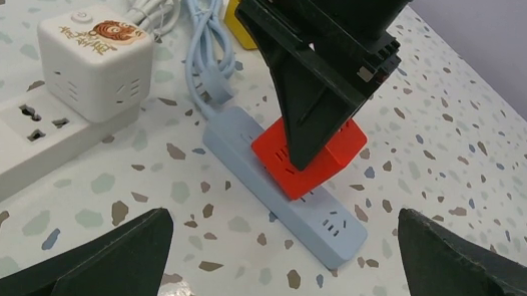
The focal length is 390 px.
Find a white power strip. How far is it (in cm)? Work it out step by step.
Position in the image: (30, 133)
Opposite edges: (20, 96), (61, 165)
Span in the image = sqrt((61 - 20)^2 + (165 - 96)^2) = 80 px
Physical span ≈ 5.6 cm
Depth = focal length * physical span / span in the image = 390 * 5.6 / 80 = 27.3 cm
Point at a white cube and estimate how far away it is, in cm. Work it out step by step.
Position in the image: (96, 55)
Opposite edges: (45, 79), (153, 47)
Span in the image = sqrt((153 - 45)^2 + (79 - 47)^2) = 113 px
Physical span ≈ 8.0 cm
Depth = focal length * physical span / span in the image = 390 * 8.0 / 113 = 27.6 cm
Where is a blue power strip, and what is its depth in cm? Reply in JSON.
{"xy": [317, 219], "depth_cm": 33.4}
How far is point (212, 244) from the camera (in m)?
0.309
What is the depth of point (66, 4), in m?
0.391
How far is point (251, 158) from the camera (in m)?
0.343
